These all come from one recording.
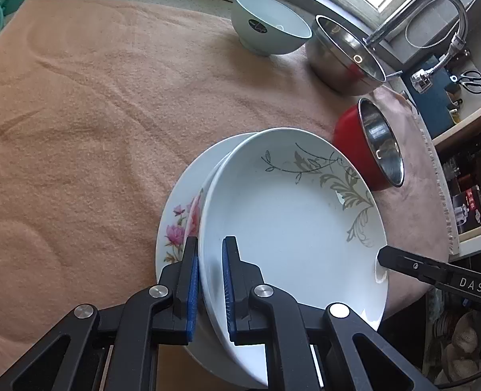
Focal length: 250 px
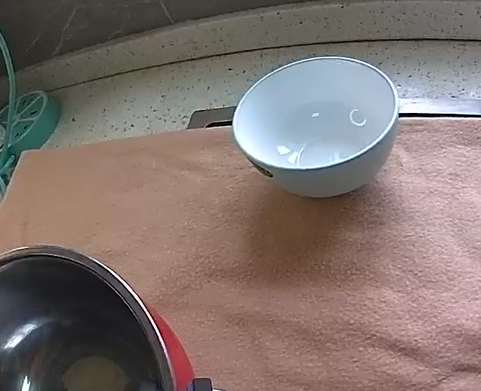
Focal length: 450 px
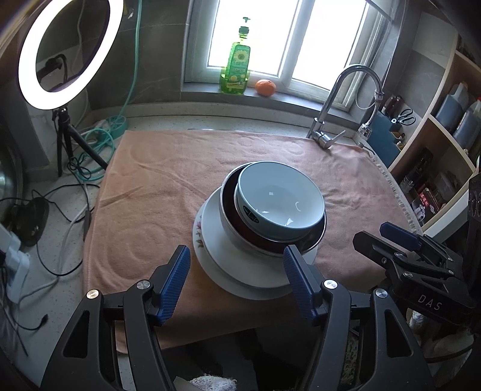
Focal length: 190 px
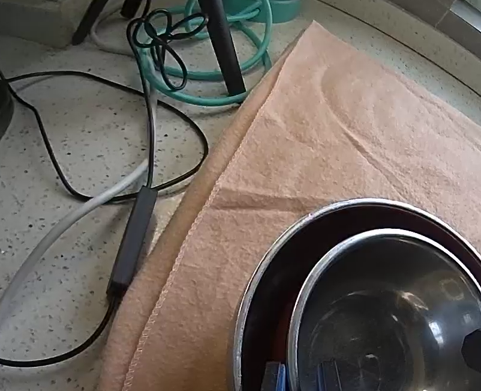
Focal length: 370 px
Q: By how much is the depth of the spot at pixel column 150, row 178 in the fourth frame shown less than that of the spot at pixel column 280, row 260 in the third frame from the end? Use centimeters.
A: 4.7 cm.
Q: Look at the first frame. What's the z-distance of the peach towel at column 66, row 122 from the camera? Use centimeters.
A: 14.6 cm.
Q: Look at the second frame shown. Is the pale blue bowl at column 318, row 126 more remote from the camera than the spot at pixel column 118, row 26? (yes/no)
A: No.
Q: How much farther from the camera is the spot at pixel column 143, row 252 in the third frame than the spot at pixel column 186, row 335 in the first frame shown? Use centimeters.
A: 18.8 cm.
